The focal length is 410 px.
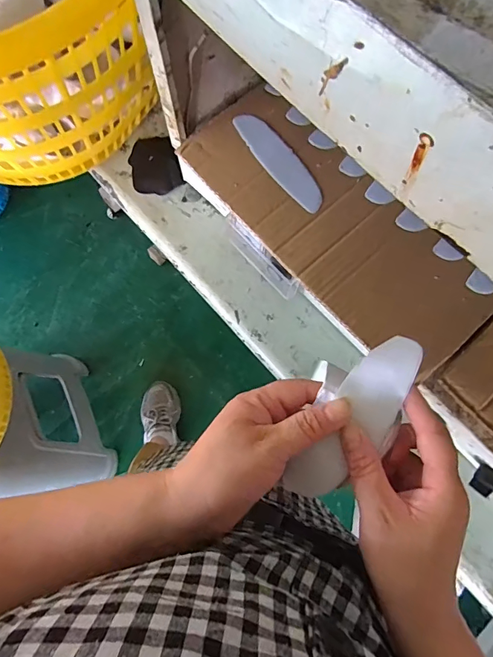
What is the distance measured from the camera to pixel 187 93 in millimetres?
460

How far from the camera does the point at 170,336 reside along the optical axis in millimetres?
1285

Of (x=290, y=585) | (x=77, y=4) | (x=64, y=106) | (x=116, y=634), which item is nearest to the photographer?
(x=116, y=634)

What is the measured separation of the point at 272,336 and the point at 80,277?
39.40 inches

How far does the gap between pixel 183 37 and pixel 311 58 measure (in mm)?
259

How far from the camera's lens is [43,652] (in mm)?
153

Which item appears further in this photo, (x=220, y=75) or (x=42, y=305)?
(x=42, y=305)

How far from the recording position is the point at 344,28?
0.656ft

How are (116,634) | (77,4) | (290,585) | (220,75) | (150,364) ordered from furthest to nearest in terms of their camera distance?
1. (150,364)
2. (220,75)
3. (77,4)
4. (290,585)
5. (116,634)

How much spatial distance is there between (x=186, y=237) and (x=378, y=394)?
1.289ft

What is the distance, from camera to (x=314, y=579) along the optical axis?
0.823 ft

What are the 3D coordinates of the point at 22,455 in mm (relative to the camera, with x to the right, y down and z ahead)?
(-440, 249, 811)

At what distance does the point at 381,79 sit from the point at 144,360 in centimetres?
116.0

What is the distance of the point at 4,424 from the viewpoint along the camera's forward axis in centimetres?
68.0

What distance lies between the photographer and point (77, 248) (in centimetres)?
136.9

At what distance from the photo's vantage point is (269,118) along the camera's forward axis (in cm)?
49.2

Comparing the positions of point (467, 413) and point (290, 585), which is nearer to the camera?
point (290, 585)

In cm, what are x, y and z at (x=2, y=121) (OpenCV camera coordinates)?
(-24.3, -20.7, 41.3)

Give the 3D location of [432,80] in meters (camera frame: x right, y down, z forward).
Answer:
(0.083, -0.111, 0.185)

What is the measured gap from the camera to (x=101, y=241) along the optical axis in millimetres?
1361

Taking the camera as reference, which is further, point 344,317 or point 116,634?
point 344,317

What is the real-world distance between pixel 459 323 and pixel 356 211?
0.563 ft

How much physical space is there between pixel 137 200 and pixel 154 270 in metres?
0.786
